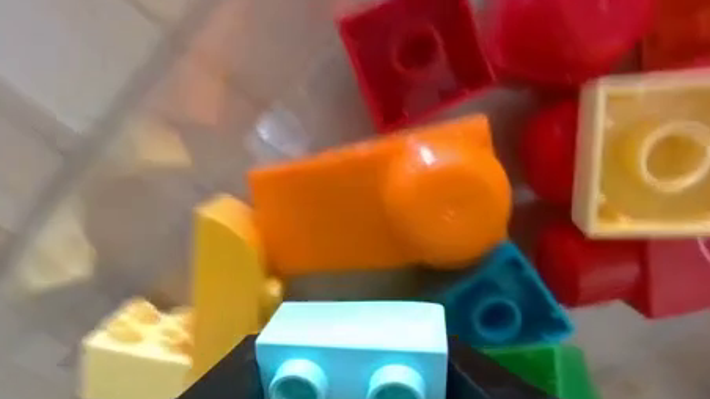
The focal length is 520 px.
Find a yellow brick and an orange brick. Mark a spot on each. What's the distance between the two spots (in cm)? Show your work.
Yellow brick: at (139, 347), depth ≈ 15.2 cm
Orange brick: at (396, 201), depth ≈ 11.4 cm
Gap across the image ≈ 7.9 cm
Depth gap = 15.2 - 11.4 = 3.8 cm
Straight-line distance = sqrt(gap across the image^2 + depth gap^2) = sqrt(7.9^2 + 3.8^2) = 8.8 cm
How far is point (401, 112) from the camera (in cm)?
13.7
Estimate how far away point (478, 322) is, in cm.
14.3
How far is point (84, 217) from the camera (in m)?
0.18
